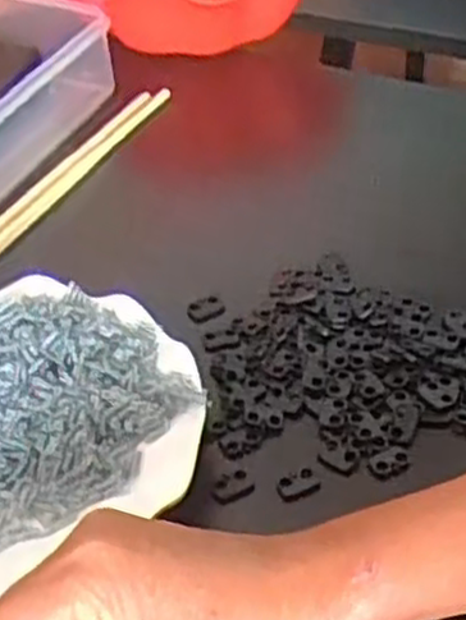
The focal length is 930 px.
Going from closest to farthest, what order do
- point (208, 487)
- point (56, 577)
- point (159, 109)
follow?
point (56, 577) → point (208, 487) → point (159, 109)

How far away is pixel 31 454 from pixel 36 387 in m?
0.031

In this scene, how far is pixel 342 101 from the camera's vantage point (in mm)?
679

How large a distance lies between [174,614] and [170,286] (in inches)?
18.00

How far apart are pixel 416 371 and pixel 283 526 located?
105 mm

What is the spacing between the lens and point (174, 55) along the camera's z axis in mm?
706

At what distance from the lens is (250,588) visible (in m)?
0.288

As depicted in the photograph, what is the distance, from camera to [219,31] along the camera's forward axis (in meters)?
0.682

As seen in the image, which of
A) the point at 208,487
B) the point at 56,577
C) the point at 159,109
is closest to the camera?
the point at 56,577

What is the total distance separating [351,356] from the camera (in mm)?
449

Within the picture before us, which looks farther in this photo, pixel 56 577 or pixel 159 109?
pixel 159 109

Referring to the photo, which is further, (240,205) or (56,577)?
(240,205)

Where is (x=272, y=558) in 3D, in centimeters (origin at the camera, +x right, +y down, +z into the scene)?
(1.3, 8.2, 30.1)

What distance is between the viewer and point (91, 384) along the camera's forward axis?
0.420 m

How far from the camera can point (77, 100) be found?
66.5cm

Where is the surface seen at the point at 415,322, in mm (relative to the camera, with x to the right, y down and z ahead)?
(91, 7, 466)

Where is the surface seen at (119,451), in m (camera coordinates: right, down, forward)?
(-0.048, 0.061, 0.401)

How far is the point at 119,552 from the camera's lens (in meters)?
0.286

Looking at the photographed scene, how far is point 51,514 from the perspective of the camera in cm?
39.0

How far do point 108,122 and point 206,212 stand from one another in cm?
11.0

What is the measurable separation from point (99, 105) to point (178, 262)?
4.82 inches

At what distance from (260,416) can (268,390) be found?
1.7 cm
